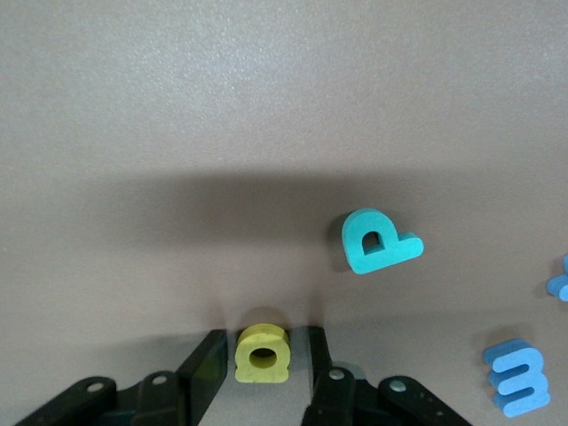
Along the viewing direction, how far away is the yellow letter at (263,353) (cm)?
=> 15.5 centimeters from the camera.
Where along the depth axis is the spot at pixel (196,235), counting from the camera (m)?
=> The spot at pixel (196,235) sits about 0.140 meters away.
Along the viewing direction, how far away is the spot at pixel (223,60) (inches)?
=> The camera is 5.0 inches from the spot at pixel (223,60).
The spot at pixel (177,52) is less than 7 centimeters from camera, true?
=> no
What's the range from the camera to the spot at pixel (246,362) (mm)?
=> 147 millimeters, roughly.
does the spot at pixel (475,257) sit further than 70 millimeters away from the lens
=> yes
